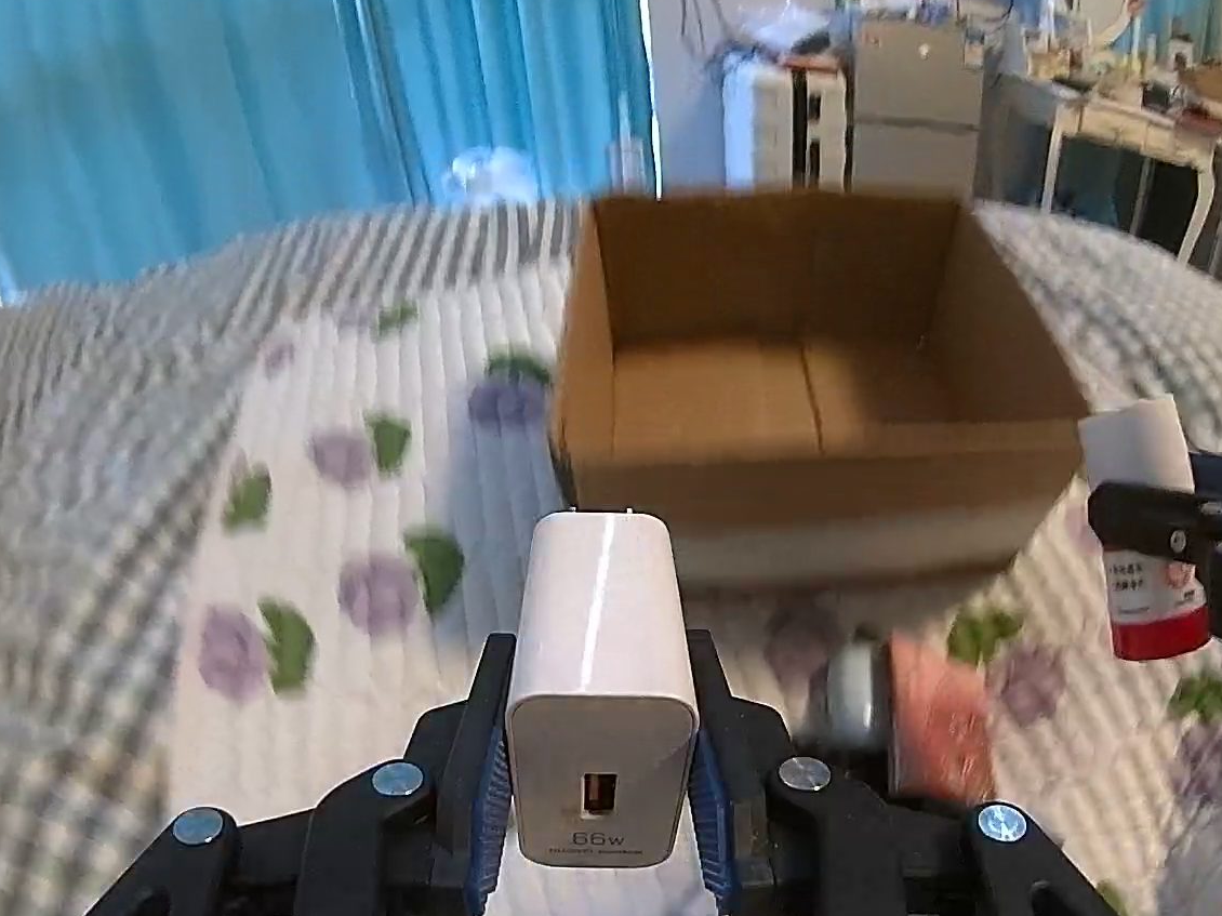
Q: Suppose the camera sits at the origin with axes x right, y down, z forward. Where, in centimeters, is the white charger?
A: (0.1, 3.0, 8.5)
